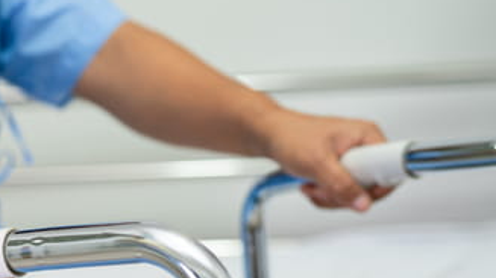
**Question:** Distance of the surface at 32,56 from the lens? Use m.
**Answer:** Around 1.654 metres.

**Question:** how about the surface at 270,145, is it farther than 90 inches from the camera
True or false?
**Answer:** False.

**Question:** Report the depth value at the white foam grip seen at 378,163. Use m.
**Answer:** Around 1.327 metres.

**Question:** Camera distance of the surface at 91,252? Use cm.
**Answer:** Around 92.4 centimetres.

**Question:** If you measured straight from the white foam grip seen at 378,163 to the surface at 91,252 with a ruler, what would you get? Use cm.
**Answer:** Around 46.5 centimetres.

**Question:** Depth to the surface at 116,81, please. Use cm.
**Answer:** Around 163.0 centimetres.

